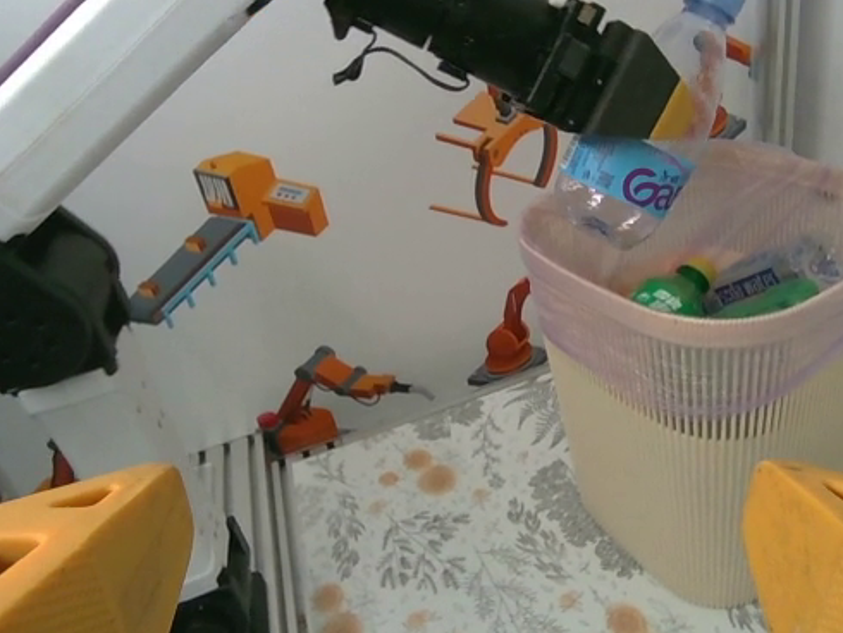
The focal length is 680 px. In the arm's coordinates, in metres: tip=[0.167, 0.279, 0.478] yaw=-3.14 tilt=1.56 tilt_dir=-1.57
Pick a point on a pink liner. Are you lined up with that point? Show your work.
Pink liner: at (719, 355)
Spot straight below the gripper: below the picture
Gap right in the picture ≈ 0.126 m
Gap up in the picture ≈ 0.265 m
Picture right, in the arm's axes = (cos(yaw), sin(yaw)) = (cos(-3.14), sin(-3.14)) = (-1.000, -0.002)
Picture up, in the arm's axes = (-sin(yaw), cos(yaw)) = (0.002, -1.000)
Move = gap right · picture right + gap up · picture up = 0.126 · (-1.000, -0.002) + 0.265 · (0.002, -1.000) = (-0.125, -0.265) m
New position = tip + move = (0.167, 0.279) + (-0.125, -0.265) = (0.042, 0.014) m
Distance to move = √((-0.125)² + (-0.265)²) = 0.293 m
Lined up (within 0.02 m)? 0.293 ≥ 0.02, so no
